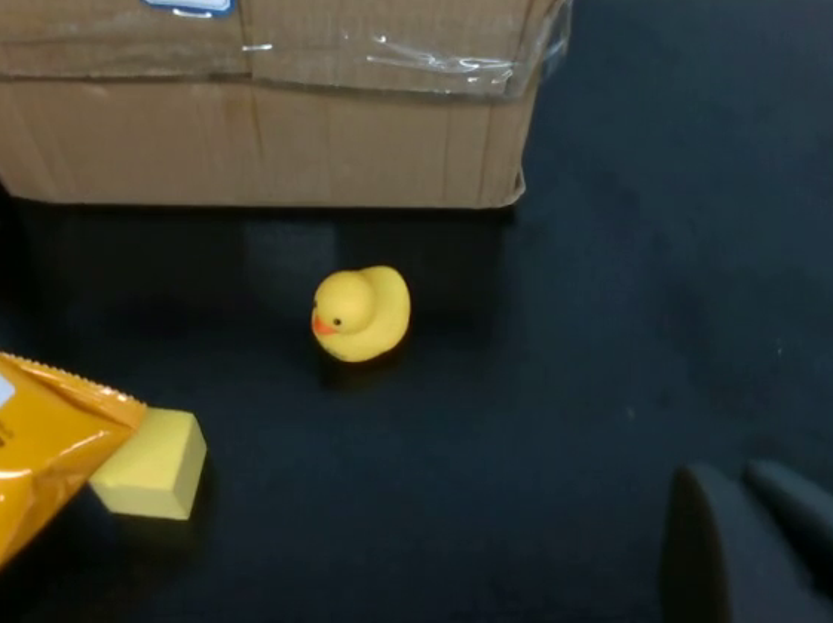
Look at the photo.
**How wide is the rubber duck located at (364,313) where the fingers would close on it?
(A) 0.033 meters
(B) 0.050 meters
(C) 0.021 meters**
(B)

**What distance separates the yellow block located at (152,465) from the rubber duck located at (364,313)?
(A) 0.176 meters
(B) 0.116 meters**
(B)

